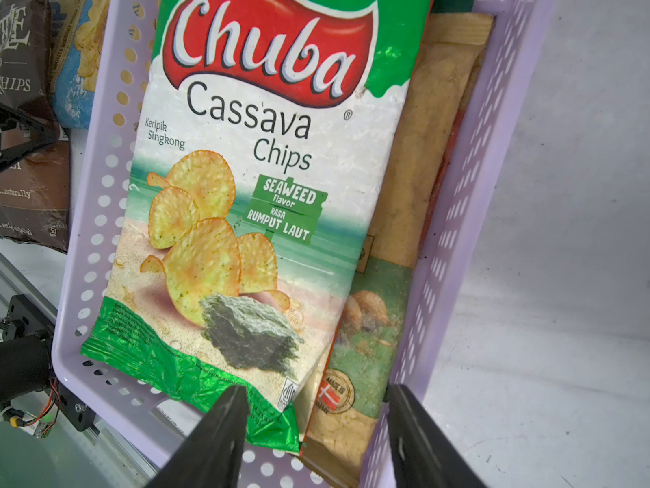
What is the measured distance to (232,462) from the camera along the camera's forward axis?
7.9cm

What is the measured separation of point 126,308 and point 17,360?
0.795 feet

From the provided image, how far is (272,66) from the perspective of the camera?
153mm

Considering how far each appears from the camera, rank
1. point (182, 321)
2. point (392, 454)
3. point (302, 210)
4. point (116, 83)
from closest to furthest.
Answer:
point (392, 454) → point (302, 210) → point (182, 321) → point (116, 83)

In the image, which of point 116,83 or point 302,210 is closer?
point 302,210

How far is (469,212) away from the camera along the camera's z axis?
0.375 ft

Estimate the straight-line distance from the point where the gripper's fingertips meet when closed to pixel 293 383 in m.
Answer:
0.067

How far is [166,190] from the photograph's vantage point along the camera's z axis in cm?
17.8

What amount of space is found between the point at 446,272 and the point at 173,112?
0.184m

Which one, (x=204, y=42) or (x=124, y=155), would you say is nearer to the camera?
(x=204, y=42)

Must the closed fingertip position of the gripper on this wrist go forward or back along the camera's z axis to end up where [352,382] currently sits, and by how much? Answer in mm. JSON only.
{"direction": "forward", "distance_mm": 71}

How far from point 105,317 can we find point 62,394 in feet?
0.721

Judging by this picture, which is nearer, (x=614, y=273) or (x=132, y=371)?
(x=614, y=273)

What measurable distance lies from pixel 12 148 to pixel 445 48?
41.6cm

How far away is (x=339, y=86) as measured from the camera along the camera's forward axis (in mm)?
145

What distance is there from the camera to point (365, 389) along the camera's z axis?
0.164 meters

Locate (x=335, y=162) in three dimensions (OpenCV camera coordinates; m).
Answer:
(0.005, -0.041, 0.148)

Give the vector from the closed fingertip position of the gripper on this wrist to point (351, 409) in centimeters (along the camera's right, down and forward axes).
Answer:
(1.8, 4.4, 7.3)

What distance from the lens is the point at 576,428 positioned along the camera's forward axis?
0.168 metres

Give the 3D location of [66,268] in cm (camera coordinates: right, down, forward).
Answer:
(-20.1, 1.7, 20.6)

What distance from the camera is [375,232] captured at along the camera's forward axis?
16.1 cm

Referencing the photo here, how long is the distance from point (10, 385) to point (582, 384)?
1.714 feet

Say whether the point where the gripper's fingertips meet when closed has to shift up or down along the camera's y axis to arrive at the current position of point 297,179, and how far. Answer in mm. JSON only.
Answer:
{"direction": "up", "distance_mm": 84}

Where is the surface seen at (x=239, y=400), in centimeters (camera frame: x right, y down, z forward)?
(-2.7, 4.5, 8.4)

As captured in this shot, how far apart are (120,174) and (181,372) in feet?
0.517

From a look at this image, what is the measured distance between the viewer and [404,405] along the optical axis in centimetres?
8.4

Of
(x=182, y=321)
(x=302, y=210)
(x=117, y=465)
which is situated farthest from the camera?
(x=117, y=465)
